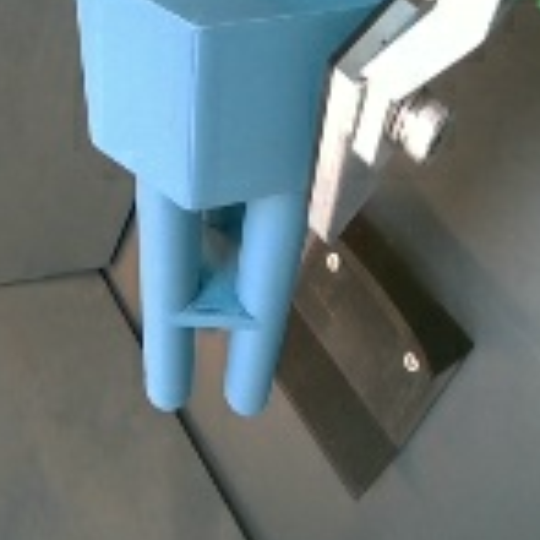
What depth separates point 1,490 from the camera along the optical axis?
517mm

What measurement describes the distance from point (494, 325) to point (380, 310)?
0.073 meters

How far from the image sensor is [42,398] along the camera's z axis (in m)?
0.547

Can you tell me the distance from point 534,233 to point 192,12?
314 millimetres

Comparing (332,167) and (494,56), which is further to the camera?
(494,56)

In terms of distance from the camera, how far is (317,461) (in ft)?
1.517

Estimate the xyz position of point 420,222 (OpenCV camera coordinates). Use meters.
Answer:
(0.102, -0.025, 0.402)

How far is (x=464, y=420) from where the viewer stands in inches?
15.56

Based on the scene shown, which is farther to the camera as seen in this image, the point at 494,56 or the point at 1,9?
the point at 1,9

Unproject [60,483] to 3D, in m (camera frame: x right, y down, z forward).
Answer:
(-0.191, 0.146, 0.517)

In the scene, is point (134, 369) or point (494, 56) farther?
point (134, 369)

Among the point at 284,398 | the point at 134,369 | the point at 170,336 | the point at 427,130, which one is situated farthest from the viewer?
the point at 134,369

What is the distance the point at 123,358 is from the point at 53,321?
0.277ft

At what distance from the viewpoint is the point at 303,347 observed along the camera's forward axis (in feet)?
1.453

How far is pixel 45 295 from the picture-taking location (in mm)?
588

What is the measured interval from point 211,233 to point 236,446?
336 mm

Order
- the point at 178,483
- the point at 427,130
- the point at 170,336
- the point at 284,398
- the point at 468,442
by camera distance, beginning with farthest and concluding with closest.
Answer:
the point at 178,483 > the point at 284,398 > the point at 468,442 > the point at 170,336 > the point at 427,130

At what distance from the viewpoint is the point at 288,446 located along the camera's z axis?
477 mm

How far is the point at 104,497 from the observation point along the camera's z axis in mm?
512

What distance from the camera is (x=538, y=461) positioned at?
0.372 meters

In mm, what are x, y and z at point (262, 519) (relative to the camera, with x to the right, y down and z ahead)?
(-7, 157, 498)

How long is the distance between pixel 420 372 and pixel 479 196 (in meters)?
0.096

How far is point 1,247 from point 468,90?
459 mm
